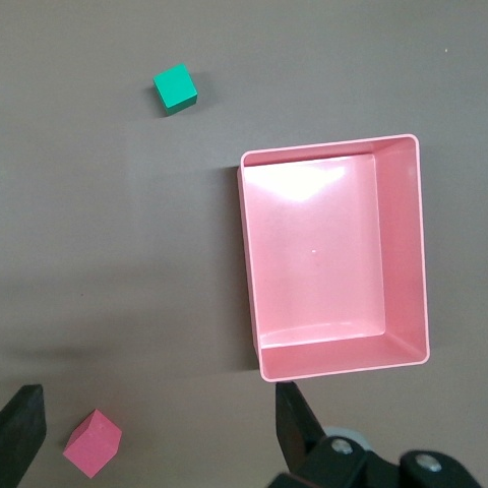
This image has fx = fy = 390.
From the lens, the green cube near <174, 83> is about 56.4 cm away.
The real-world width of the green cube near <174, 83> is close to 5.1 cm.
